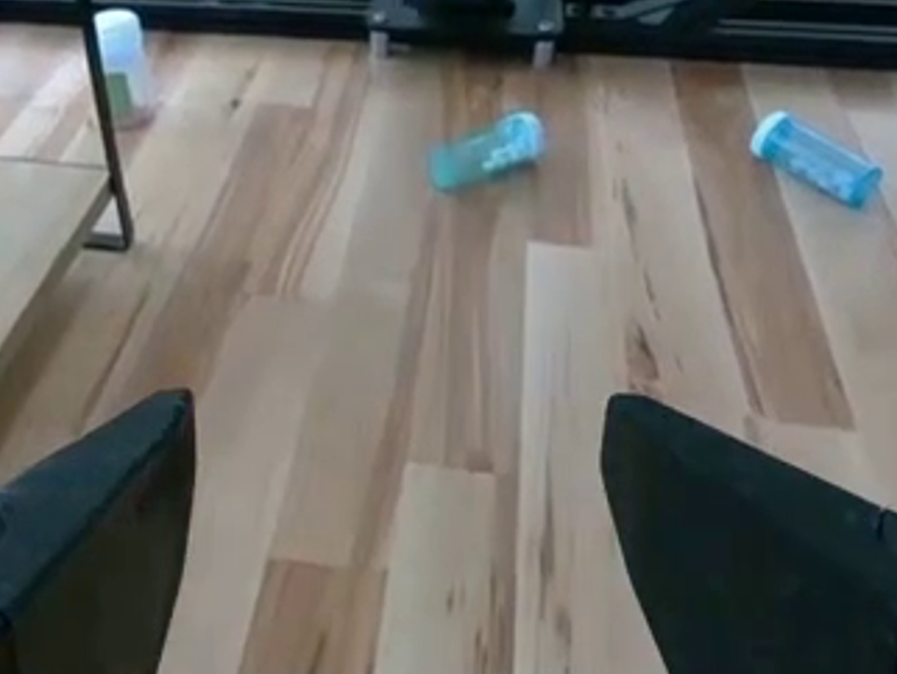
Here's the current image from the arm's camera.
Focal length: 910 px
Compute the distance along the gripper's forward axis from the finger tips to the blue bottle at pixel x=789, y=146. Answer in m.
0.380
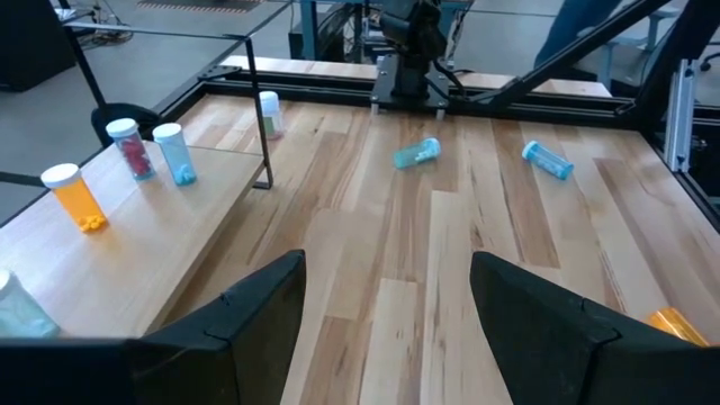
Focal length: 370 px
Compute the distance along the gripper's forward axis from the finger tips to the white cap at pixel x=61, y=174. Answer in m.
0.195
